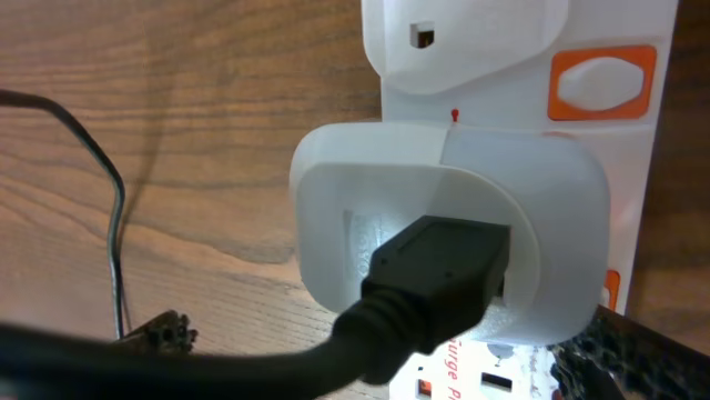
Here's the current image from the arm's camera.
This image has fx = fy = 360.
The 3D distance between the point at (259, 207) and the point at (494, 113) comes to 114 millimeters.
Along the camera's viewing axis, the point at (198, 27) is 157 millimeters out.
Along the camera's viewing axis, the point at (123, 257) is 232 millimeters out.
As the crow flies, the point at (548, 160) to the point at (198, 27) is 154 millimeters.
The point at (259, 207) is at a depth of 168 millimeters.
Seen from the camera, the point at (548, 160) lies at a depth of 64 millimeters.
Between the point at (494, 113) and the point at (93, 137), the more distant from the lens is the point at (93, 137).
